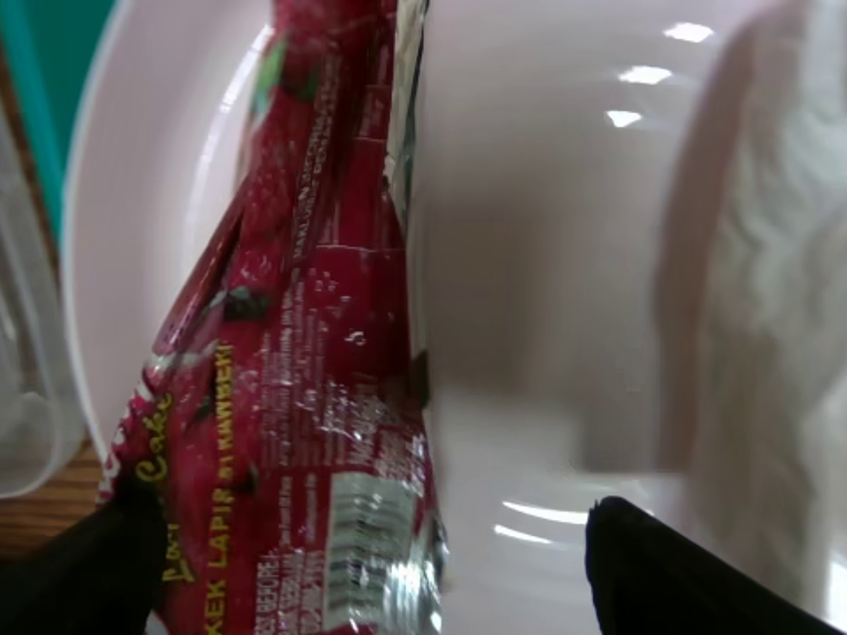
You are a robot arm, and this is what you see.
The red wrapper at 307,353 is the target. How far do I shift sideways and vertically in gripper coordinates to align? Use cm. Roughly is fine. 1 left; 3 up
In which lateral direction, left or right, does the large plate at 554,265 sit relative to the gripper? right
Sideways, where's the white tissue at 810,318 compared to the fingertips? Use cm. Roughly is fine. 5 right
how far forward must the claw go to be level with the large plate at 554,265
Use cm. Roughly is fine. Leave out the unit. 2
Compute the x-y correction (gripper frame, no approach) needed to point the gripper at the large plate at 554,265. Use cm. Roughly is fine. 3 right; 4 up
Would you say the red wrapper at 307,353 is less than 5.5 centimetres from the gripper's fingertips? Yes
